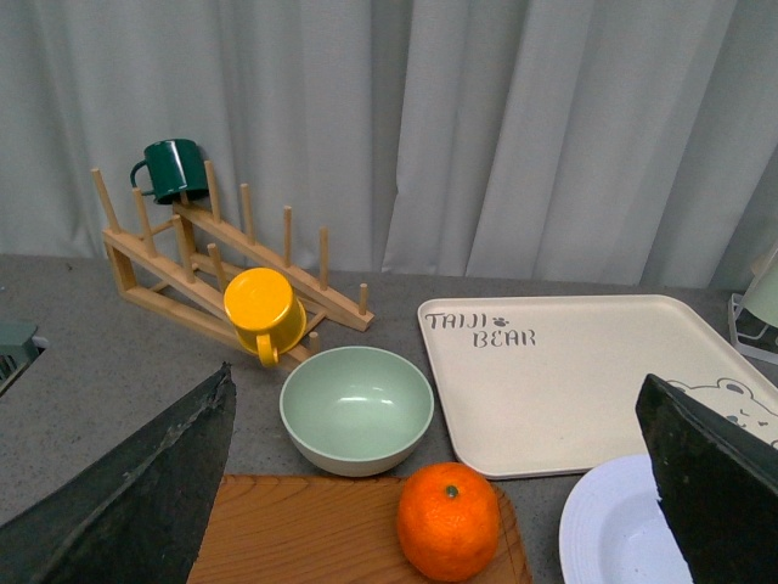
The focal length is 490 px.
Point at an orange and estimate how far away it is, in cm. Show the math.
Location: (450, 520)
Endpoints: (396, 522), (500, 522)
Size in the image = 500 - 396 = 104 px
Physical size ~ 7.0 cm
Depth = focal length * physical size / size in the image = 490 * 7.0 / 104 = 33.0 cm
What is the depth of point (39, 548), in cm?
5.7
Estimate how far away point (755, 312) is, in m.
0.615
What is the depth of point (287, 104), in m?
0.597
